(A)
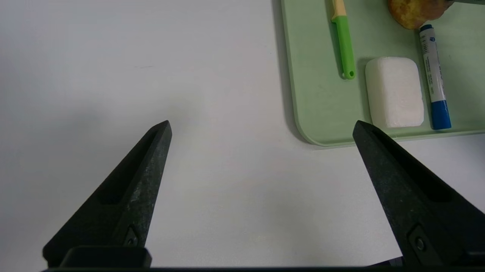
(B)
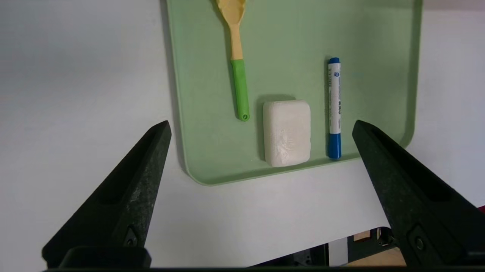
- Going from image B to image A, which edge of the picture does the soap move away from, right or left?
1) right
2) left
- 2
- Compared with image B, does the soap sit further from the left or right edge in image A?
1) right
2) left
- 2
